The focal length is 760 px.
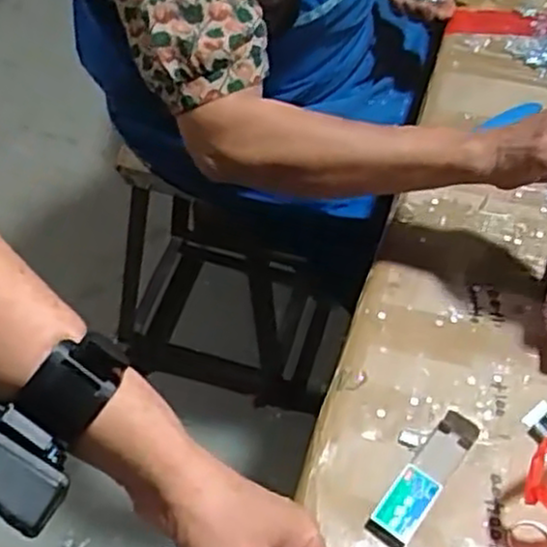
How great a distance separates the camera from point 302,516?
389 millimetres

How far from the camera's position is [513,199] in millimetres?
726

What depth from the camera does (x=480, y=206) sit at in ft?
2.345

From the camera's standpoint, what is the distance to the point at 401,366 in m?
0.611

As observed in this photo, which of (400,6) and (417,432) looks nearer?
(417,432)

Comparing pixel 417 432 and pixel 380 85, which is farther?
pixel 380 85

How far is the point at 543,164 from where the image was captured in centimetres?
54.6

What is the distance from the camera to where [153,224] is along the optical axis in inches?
63.35

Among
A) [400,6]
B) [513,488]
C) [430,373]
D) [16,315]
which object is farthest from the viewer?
[400,6]

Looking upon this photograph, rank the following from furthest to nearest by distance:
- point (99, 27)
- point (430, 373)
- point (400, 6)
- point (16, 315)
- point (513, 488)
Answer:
point (400, 6)
point (99, 27)
point (430, 373)
point (513, 488)
point (16, 315)

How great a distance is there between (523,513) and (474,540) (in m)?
0.042

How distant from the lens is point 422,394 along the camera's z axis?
1.954 ft

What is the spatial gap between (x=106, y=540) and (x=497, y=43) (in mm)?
955

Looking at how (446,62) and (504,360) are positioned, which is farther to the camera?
(446,62)

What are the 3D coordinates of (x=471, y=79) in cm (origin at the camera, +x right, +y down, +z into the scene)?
(21.8, -21.4, 84.3)

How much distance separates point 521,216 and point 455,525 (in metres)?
0.309

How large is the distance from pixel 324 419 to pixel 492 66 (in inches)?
19.11

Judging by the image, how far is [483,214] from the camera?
2.325 ft

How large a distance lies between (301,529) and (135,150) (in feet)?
2.205

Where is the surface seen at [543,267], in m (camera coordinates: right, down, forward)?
(0.236, -0.006, 0.673)

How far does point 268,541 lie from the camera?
37.1 centimetres

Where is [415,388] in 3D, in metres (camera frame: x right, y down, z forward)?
(0.110, 0.090, 0.599)

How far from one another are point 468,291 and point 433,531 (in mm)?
217
